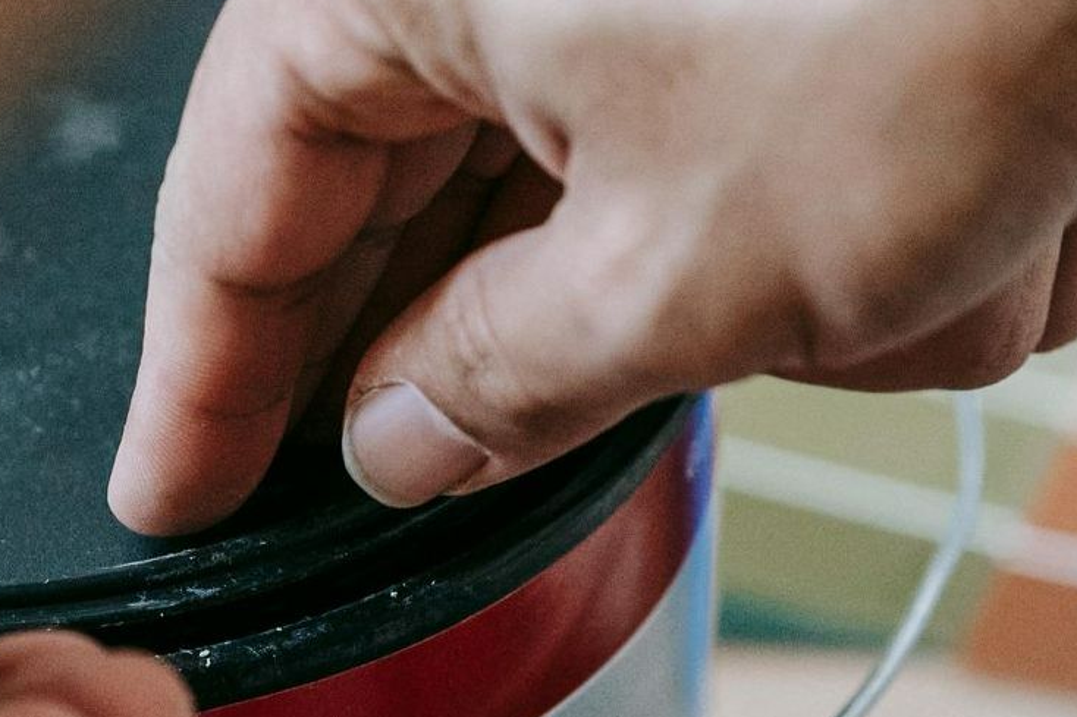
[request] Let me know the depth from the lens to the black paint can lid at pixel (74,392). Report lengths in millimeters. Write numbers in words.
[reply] Five hundred sixty-eight millimetres.
